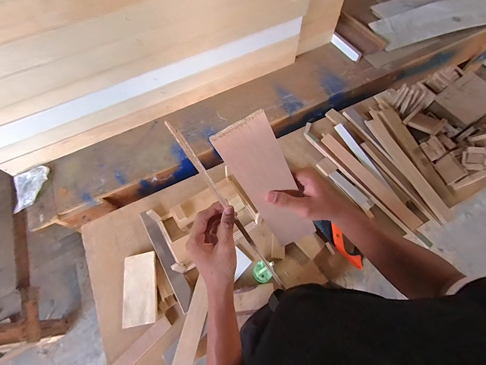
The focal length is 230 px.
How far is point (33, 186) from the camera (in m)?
0.839
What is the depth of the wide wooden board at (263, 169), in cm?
35.0
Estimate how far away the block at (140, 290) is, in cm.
69.1
